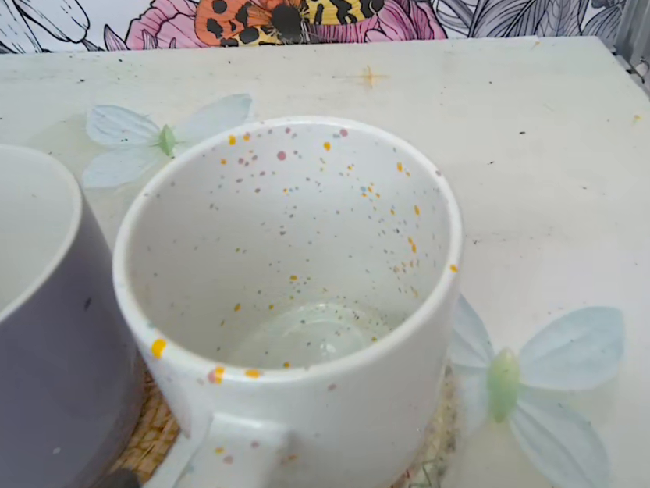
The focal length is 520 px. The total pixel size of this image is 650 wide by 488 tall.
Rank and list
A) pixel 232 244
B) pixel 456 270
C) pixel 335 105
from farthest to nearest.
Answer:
pixel 335 105 > pixel 232 244 > pixel 456 270

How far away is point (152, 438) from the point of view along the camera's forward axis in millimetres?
215

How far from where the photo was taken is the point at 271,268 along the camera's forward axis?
0.209 metres

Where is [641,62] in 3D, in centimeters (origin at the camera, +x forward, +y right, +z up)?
(41.4, 28.0, 14.9)

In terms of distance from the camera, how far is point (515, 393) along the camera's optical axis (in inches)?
8.24

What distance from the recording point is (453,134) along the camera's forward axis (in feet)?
1.058

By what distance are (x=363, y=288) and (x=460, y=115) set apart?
17.3cm

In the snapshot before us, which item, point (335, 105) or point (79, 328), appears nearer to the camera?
point (79, 328)

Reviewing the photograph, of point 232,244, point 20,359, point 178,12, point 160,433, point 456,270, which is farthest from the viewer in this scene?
point 178,12

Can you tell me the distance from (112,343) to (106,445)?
0.120 feet

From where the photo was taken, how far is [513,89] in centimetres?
35.3

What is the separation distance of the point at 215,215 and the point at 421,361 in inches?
3.35

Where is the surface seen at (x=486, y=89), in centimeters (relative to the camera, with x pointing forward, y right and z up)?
(35.5, 11.7, 10.3)

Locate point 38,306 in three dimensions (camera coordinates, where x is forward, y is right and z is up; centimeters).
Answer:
(15.0, -7.2, -1.4)

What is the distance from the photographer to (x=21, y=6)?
16.65 inches

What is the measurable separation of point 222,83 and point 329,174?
22.5 centimetres

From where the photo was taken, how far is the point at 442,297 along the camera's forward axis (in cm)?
12.1

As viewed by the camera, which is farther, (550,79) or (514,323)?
(550,79)

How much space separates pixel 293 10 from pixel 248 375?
1.219 feet

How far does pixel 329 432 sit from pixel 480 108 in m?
0.271

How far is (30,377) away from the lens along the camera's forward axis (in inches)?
6.17

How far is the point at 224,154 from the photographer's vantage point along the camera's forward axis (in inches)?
6.68

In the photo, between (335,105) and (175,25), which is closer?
(335,105)
